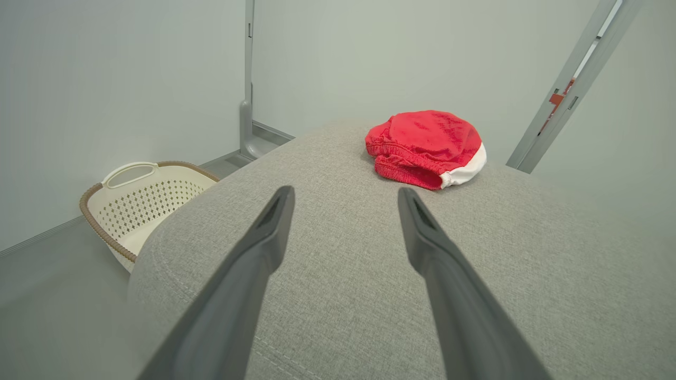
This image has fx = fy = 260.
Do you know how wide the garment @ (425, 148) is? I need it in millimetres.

Approx. 178mm

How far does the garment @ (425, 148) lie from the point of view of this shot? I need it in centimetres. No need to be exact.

Approx. 35cm

